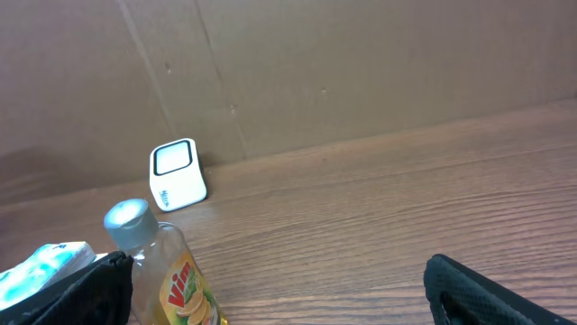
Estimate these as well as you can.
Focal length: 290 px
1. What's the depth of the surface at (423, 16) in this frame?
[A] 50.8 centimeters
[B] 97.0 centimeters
[A] 50.8 centimeters
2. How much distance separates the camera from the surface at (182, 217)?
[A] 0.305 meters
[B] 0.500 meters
[B] 0.500 meters
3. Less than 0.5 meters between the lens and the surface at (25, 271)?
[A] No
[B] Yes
[B] Yes
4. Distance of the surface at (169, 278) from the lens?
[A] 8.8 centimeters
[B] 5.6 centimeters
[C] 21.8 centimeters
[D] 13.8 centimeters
[C] 21.8 centimeters
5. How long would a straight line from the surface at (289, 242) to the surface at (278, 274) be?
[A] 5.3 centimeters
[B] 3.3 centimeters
[A] 5.3 centimeters
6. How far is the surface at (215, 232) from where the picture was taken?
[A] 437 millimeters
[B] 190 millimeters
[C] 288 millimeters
[A] 437 millimeters
